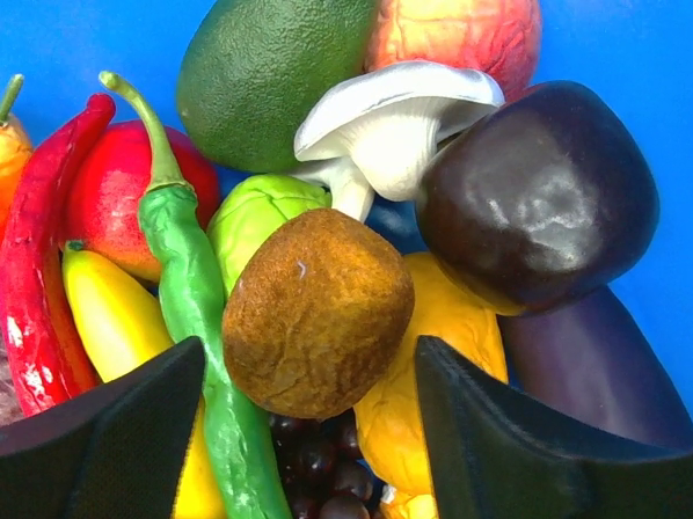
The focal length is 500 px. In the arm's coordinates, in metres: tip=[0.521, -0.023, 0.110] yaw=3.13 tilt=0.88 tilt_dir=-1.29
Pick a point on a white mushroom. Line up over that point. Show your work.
White mushroom: pixel (395, 116)
Where the gripper would land: (309, 346)
Error right in the picture ≈ 0.026 m
Error up in the picture ≈ 0.065 m
Picture right, in the arm's axes = (cos(yaw), sin(yaw)) = (cos(3.13), sin(3.13)) = (-1.000, 0.012)
Picture up, in the arm's axes = (-sin(yaw), cos(yaw)) = (-0.012, -1.000)
Move = error right × picture right + error up × picture up = 0.026 × (-1.000, 0.012) + 0.065 × (-0.012, -1.000) = (-0.027, -0.065) m
Target = tip + move = (0.521, -0.023) + (-0.027, -0.065) = (0.494, -0.088) m
Distance to move = √((-0.027)² + (-0.065)²) = 0.070 m
Lined up already (within 0.02 m)? 0.070 ≥ 0.02, so no
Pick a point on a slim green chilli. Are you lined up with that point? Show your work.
Slim green chilli: pixel (190, 291)
Where the gripper would land: (309, 346)
Error right in the picture ≈ -0.047 m
Error up in the picture ≈ 0.015 m
Picture right, in the arm's axes = (cos(yaw), sin(yaw)) = (cos(3.13), sin(3.13)) = (-1.000, 0.012)
Picture up, in the arm's axes = (-sin(yaw), cos(yaw)) = (-0.012, -1.000)
Move = error right × picture right + error up × picture up = -0.047 × (-1.000, 0.012) + 0.015 × (-0.012, -1.000) = (0.047, -0.016) m
Target = tip + move = (0.521, -0.023) + (0.047, -0.016) = (0.568, -0.039) m
Distance to move = √(0.047² + (-0.016)²) = 0.050 m
Lined up (within 0.02 m)? 0.050 ≥ 0.02, so no
